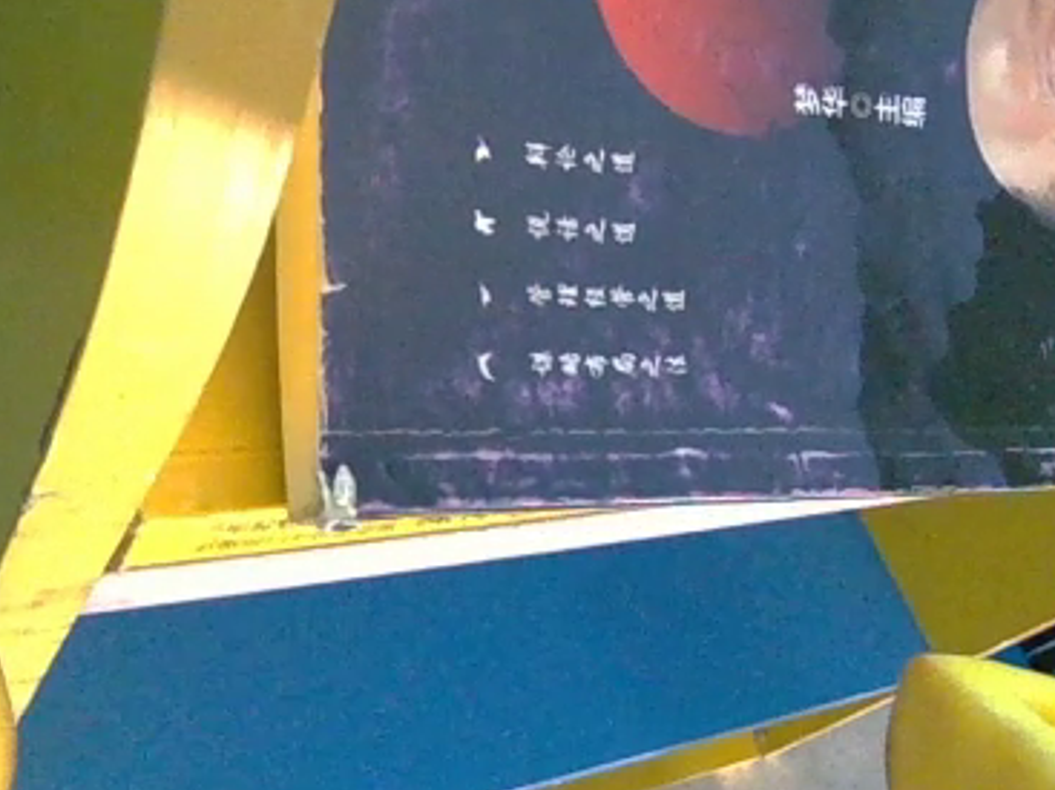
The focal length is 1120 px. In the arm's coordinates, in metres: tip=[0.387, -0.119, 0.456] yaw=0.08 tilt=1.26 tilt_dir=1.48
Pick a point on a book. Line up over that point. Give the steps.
Book: at (837, 107)
Going straight down, the gripper lands: below the picture
Error right in the picture ≈ 0.043 m
Error up in the picture ≈ 0.079 m
Picture right, in the arm's axes = (cos(yaw), sin(yaw)) = (cos(0.08), sin(0.08)) = (0.997, 0.080)
Picture up, in the arm's axes = (-sin(yaw), cos(yaw)) = (-0.080, 0.997)
Move = error right × picture right + error up × picture up = 0.043 × (0.997, 0.080) + 0.079 × (-0.080, 0.997) = (0.037, 0.082) m
Target = tip + move = (0.387, -0.119) + (0.037, 0.082) = (0.424, -0.037) m
Distance to move = √(0.037² + 0.082²) = 0.090 m
Lined up before moving (within 0.02 m)? 0.090 ≥ 0.02, so no
